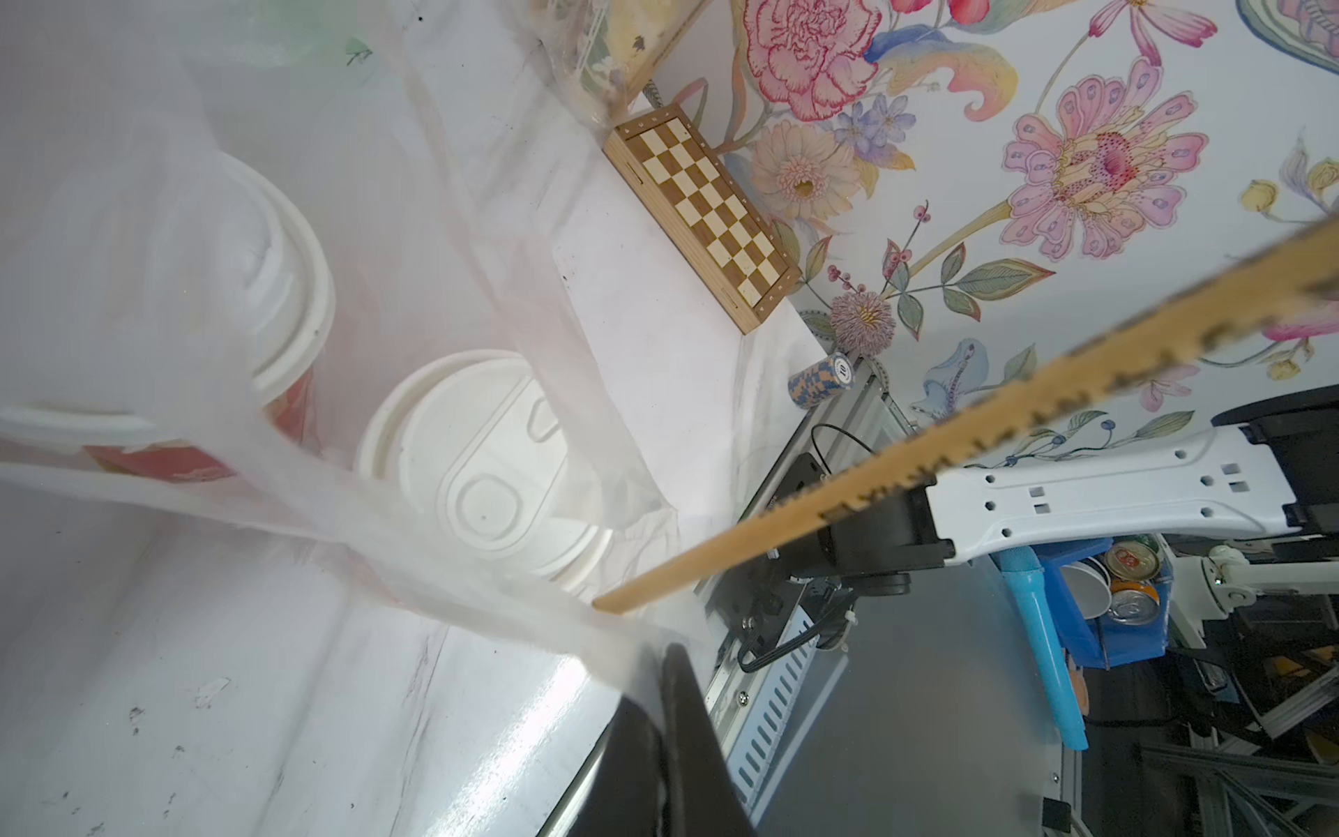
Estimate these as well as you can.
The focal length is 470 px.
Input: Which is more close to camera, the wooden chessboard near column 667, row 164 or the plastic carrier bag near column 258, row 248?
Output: the plastic carrier bag
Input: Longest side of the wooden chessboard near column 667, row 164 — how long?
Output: 239 mm
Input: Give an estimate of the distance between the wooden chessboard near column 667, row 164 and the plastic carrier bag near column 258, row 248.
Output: 432 mm
